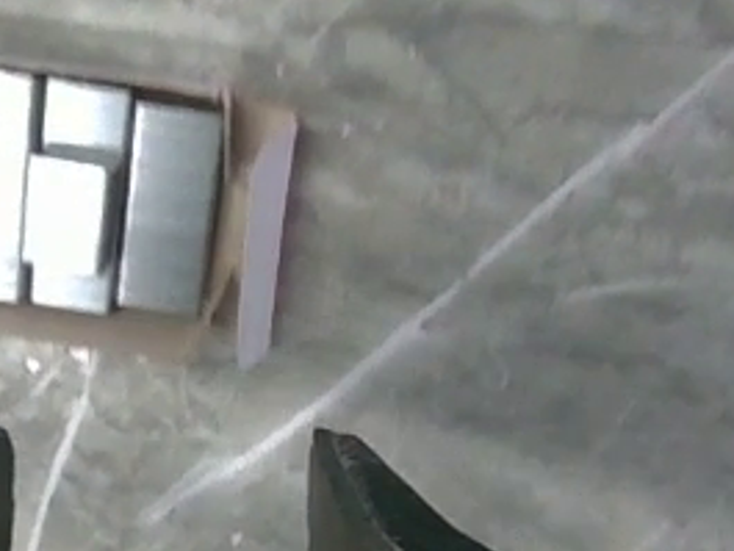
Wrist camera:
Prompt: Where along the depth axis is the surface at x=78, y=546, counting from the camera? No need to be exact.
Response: The surface at x=78, y=546 lies at roughly 20 cm from the camera.

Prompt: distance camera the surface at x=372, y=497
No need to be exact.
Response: Relative to the camera, the surface at x=372, y=497 sits at a depth of 12 cm.

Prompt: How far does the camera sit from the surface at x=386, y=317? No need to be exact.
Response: The surface at x=386, y=317 sits 19 cm from the camera.

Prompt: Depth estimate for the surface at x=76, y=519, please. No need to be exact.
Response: The range from the camera to the surface at x=76, y=519 is 20 cm.

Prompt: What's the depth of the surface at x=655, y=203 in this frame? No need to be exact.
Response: The camera depth at the surface at x=655, y=203 is 18 cm.

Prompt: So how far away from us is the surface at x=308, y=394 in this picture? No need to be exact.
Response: The photo places the surface at x=308, y=394 at a depth of 19 cm.

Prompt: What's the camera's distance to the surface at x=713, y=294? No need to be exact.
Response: Along the camera's viewing axis, the surface at x=713, y=294 is 18 cm out.

